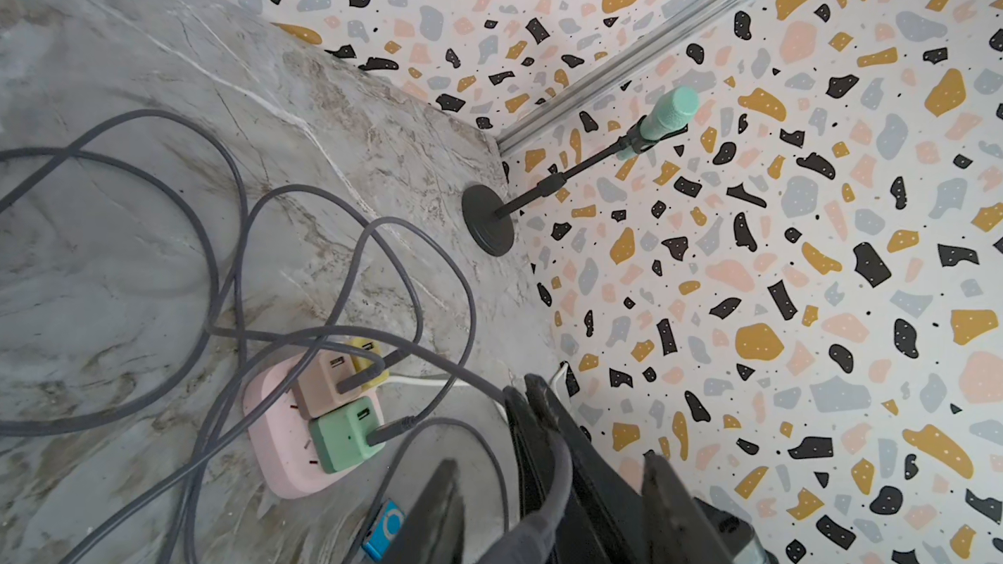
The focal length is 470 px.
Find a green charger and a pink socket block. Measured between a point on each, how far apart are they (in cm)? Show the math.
Green charger: pixel (341, 429), depth: about 34.8 cm
Pink socket block: pixel (279, 435), depth: about 34.7 cm
Difference in the image plane: about 4.4 cm
Depth difference = 34.8 - 34.7 = 0.1 cm
Straight-line distance = sqrt(difference in the image plane^2 + depth difference^2) = sqrt(4.4^2 + 0.1^2) = 4.4 cm
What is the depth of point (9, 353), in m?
0.272
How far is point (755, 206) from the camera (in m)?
0.720
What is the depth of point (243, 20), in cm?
51.4
